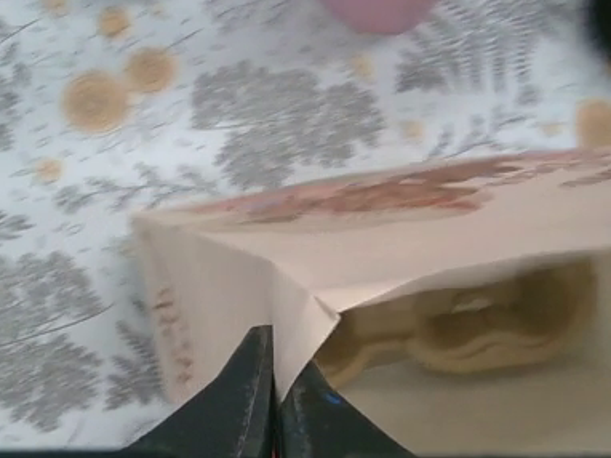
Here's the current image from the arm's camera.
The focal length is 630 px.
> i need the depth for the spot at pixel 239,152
414 mm
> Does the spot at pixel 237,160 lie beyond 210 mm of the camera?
yes
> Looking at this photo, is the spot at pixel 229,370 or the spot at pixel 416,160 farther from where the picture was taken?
the spot at pixel 416,160
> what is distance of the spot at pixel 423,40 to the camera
461 mm
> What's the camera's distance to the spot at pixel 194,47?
417 mm
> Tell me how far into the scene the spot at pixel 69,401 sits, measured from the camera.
364 mm
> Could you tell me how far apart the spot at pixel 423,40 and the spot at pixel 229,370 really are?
396 mm
